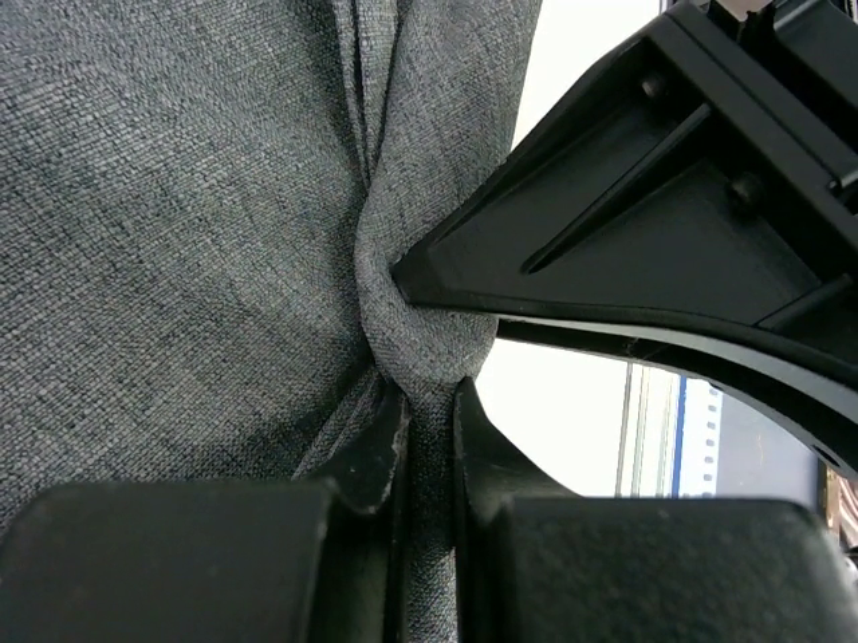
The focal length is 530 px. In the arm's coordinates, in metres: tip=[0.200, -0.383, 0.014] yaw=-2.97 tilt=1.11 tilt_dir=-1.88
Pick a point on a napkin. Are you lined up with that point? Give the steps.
Napkin: at (176, 216)
Where the gripper would land, going straight down: (405, 387)
Offset right in the picture ≈ -0.066 m
Offset up in the picture ≈ 0.041 m
Picture right, in the arm's axes = (cos(yaw), sin(yaw)) = (cos(-2.97), sin(-2.97)) = (-0.985, -0.171)
Picture up, in the arm's axes = (-sin(yaw), cos(yaw)) = (0.171, -0.985)
Move = offset right × picture right + offset up × picture up = -0.066 × (-0.985, -0.171) + 0.041 × (0.171, -0.985) = (0.072, -0.029) m
Goal = tip + move = (0.200, -0.383) + (0.072, -0.029) = (0.272, -0.412) m
Length of the move = √(0.072² + (-0.029)²) = 0.078 m
Lined up (within 0.02 m)? 0.078 ≥ 0.02, so no
